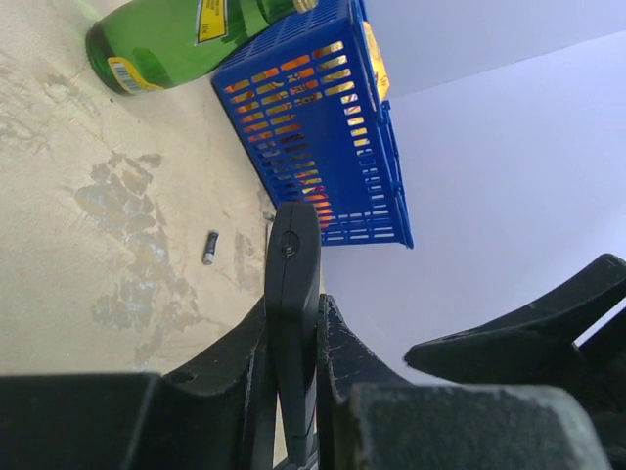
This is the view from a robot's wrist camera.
Operator: Tell me which of the spot at (74, 108) and the spot at (429, 75) is more distant from the lens.
Robot: the spot at (429, 75)
Operator: Depth of the spot at (452, 50) from the viewer?
Robot: 81.4 cm
Operator: State how much farther from the camera the spot at (211, 167) is than the spot at (82, 43).
Robot: 16.2 cm
Operator: What is the distance between the camera and the spot at (24, 74)?
Robot: 24.9 cm
Operator: Find the distance between the spot at (67, 217) and the camera.
Robot: 25.9 cm
Operator: Determine the distance from the spot at (429, 75) to the spot at (82, 43).
Robot: 76.9 cm
